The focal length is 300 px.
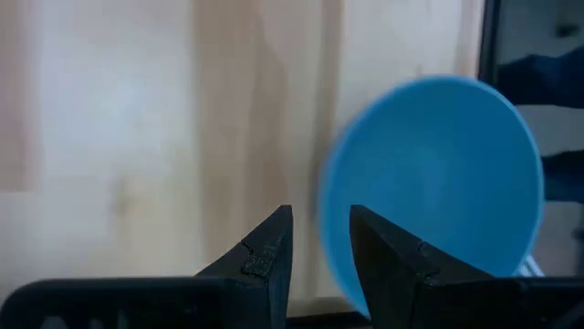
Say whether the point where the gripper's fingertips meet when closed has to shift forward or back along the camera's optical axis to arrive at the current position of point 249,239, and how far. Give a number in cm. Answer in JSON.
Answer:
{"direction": "back", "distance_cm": 3.3}

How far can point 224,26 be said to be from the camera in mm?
206

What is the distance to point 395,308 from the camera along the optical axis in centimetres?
7.0

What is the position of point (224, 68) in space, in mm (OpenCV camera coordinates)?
(-49, -70, 209)

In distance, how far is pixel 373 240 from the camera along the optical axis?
8.2cm

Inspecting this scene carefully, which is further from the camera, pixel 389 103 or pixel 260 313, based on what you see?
pixel 389 103

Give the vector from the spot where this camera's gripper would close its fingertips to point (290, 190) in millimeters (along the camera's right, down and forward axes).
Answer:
(-13, -1, 123)

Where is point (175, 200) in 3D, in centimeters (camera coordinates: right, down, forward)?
(-8.5, 2.4, 21.1)

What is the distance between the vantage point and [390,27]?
0.24m

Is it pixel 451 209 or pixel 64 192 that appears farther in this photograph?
pixel 451 209

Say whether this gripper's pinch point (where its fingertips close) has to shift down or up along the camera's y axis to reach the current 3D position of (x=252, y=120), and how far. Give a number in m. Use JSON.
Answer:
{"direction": "up", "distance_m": 0.054}

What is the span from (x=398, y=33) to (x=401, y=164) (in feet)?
0.35

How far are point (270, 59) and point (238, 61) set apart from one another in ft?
0.08

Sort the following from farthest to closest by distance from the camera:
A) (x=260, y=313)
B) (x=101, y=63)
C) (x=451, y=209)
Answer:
1. (x=451, y=209)
2. (x=101, y=63)
3. (x=260, y=313)

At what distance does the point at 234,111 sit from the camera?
0.21 metres

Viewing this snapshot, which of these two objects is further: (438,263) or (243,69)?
(243,69)

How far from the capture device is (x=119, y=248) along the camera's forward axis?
205mm

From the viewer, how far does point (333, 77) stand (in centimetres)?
23.0

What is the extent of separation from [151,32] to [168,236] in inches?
5.52

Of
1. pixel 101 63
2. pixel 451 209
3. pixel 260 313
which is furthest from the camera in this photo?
pixel 451 209

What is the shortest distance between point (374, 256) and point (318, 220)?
0.16 meters

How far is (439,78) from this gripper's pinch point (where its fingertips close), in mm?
129

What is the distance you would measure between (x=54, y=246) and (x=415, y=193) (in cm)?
26.8

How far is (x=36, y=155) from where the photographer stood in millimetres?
186

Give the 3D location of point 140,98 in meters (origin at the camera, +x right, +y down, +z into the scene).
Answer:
(-0.104, -0.047, 0.198)

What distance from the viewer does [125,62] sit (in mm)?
193

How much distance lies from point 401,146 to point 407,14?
0.11 meters
